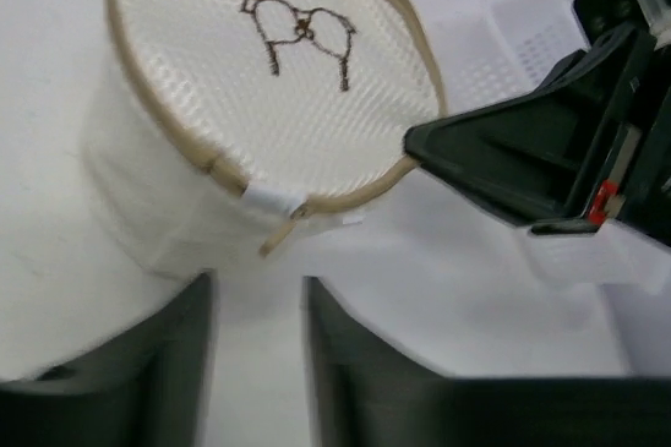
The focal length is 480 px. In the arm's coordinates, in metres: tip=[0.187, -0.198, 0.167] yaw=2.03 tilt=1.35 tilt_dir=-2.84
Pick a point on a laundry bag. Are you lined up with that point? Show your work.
Laundry bag: pixel (255, 90)
Spot straight below the gripper: (107, 350)
Offset right in the image ≈ 0.003 m
Offset up in the image ≈ 0.085 m
Image right, in the arm's axes = (cos(yaw), sin(yaw)) = (cos(2.03), sin(2.03)) = (-0.443, 0.896)
Image up, in the arm's axes = (-sin(yaw), cos(yaw)) = (-0.896, -0.443)
Move = offset right · image right + offset up · image up = 0.003 · (-0.443, 0.896) + 0.085 · (-0.896, -0.443) = (-0.077, -0.035) m
Target = tip + move = (0.187, -0.198) + (-0.077, -0.035) = (0.110, -0.233) m
Length of the move = √((-0.077)² + (-0.035)²) = 0.085 m
Lined up (within 0.02 m)? 0.085 ≥ 0.02, so no
